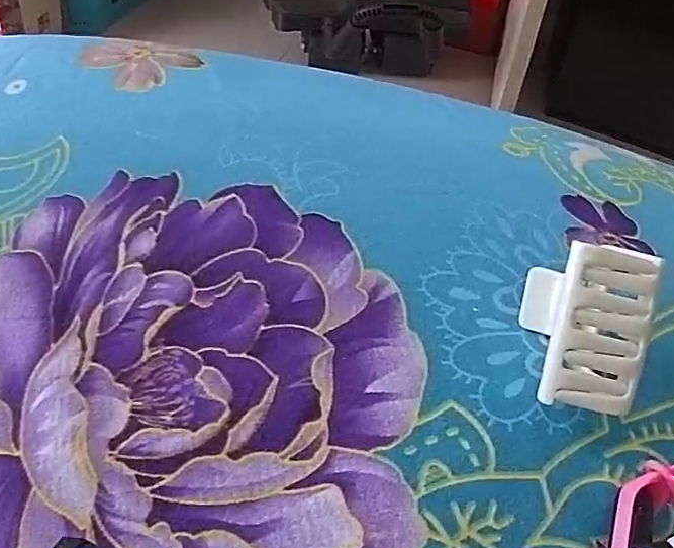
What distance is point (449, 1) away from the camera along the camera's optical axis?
116.9 cm

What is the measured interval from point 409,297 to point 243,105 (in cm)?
14.3

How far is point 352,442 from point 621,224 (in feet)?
0.529

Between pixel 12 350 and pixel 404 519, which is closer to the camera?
pixel 404 519

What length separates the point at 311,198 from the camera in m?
0.257

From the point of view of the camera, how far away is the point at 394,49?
113.6cm

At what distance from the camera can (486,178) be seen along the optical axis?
0.888ft

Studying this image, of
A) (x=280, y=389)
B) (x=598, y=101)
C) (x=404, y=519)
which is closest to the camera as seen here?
(x=404, y=519)

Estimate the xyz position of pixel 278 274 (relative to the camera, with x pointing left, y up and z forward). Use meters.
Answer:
(0.022, 0.000, 0.228)

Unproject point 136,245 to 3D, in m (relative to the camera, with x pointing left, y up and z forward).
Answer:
(0.078, 0.013, 0.234)

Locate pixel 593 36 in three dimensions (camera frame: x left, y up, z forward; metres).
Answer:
(-0.468, 0.457, 1.033)

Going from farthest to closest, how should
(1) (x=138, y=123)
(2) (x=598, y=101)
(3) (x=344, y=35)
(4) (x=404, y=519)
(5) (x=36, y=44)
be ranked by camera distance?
(2) (x=598, y=101) > (3) (x=344, y=35) > (5) (x=36, y=44) > (1) (x=138, y=123) > (4) (x=404, y=519)

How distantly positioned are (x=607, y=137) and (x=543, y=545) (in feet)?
3.807

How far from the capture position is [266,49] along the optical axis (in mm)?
1264

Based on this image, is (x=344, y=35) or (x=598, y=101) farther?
(x=598, y=101)

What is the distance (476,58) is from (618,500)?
4.046 ft

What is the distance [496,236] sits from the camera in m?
0.246

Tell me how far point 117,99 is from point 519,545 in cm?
28.0

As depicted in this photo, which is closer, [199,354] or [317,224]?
[199,354]

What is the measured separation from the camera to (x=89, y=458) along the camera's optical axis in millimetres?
172

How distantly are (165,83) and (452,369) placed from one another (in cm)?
22.1

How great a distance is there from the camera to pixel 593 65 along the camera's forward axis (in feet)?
3.512

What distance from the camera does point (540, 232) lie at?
0.820 feet
